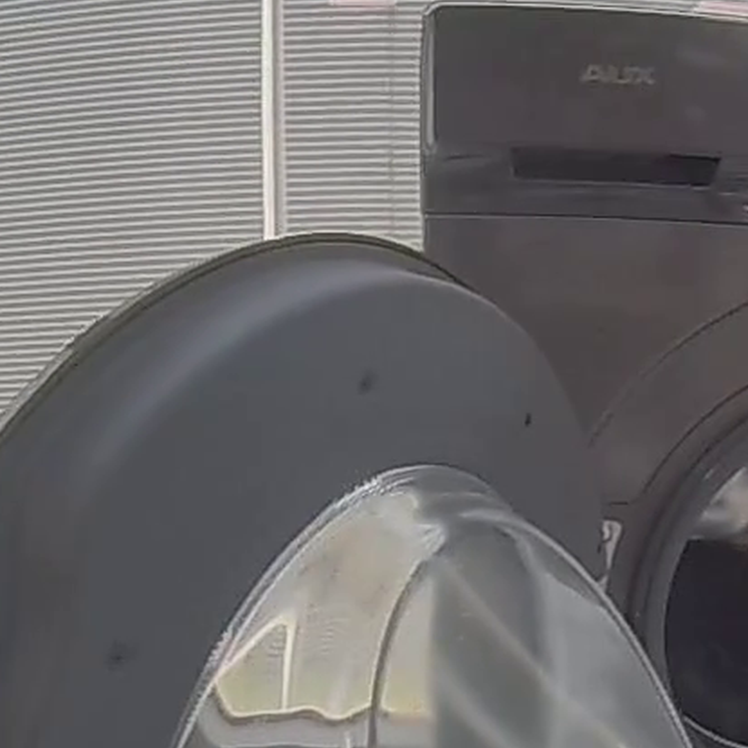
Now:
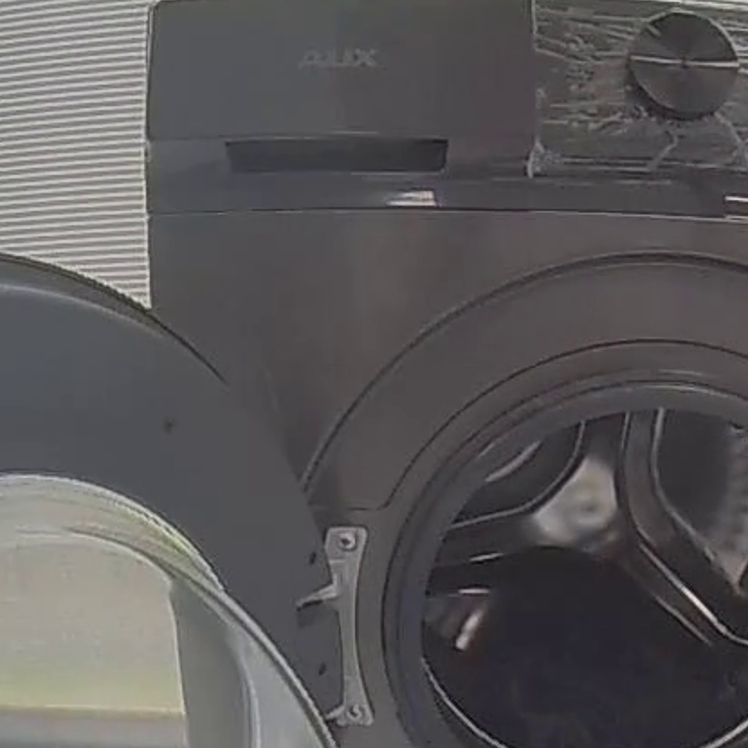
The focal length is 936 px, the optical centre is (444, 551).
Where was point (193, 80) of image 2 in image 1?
[480, 88]
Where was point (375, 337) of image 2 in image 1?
[642, 341]
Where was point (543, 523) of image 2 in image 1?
[708, 517]
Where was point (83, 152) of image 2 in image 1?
[199, 151]
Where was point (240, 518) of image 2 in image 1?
[561, 511]
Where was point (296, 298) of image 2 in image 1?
[569, 301]
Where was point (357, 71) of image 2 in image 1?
[636, 88]
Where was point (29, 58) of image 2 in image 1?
[142, 55]
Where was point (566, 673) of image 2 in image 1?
[731, 660]
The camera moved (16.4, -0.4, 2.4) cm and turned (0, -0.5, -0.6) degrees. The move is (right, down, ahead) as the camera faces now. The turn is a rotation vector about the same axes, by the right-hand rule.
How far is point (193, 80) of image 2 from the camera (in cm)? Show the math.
Same point in image 1: (480, 88)
Lens distortion: too large to triangulate
Estimated depth ~ 47.4 cm
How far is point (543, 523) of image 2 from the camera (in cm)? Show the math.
Same point in image 1: (708, 517)
Lens distortion: small
With the camera's turn undone = (708, 517) rotated by (0, 0.5, 0.6) degrees = (717, 520)
Shift in x = 717 - 543 = 174 px
Pixels from centre = 717 - 444 = 273 px
Depth = (focal length * move right - pixels from centre * move ahead) / shift = (936 * 16.4 - 273 * 2.4) / 174 = (15350.4 - 655.2) / 174 = 14695.2 / 174 = 84.5 cm
